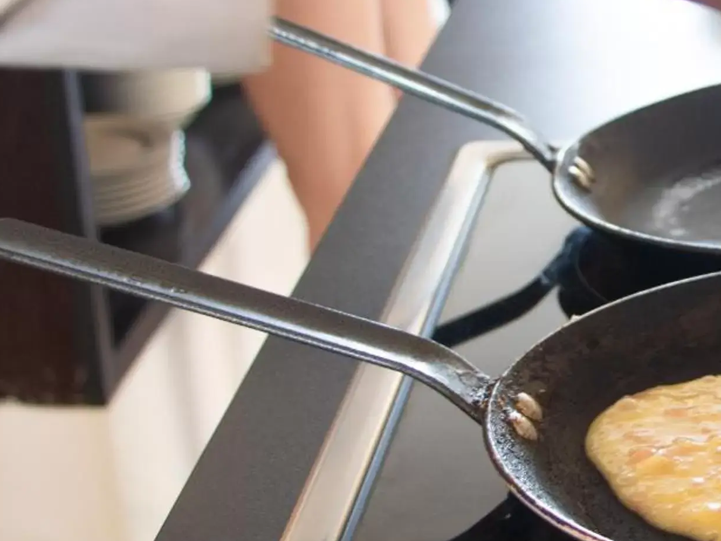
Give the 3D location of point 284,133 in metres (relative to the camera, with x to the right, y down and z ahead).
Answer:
(-0.09, -0.16, 2.07)

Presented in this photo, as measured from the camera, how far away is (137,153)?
7.06ft

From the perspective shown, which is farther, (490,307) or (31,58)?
(490,307)

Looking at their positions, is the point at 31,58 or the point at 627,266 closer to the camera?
the point at 31,58

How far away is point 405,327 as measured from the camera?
0.96 m

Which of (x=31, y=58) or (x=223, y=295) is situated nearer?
(x=31, y=58)

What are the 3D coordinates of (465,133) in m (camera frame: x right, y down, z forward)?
(0.08, -0.10, 1.25)

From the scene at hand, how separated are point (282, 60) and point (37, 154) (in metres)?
0.31

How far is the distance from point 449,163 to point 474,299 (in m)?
0.20

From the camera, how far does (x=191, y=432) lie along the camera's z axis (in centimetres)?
229

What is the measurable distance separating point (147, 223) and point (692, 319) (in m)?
1.35

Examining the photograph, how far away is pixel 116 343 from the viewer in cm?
200

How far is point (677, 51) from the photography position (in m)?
1.39

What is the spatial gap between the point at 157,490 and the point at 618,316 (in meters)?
1.34

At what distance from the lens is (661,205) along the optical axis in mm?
1136

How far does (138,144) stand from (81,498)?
0.43 m

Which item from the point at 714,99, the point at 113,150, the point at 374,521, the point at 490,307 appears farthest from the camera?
the point at 113,150

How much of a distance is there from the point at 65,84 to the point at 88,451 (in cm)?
44

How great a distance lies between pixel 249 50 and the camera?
21.2 inches

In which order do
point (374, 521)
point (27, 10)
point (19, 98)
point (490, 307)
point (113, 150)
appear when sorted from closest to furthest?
point (27, 10) < point (374, 521) < point (490, 307) < point (19, 98) < point (113, 150)

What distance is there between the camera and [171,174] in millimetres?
2210

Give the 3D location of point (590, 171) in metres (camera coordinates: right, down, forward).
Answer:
(0.15, -0.06, 1.11)

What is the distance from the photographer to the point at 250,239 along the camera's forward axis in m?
2.47
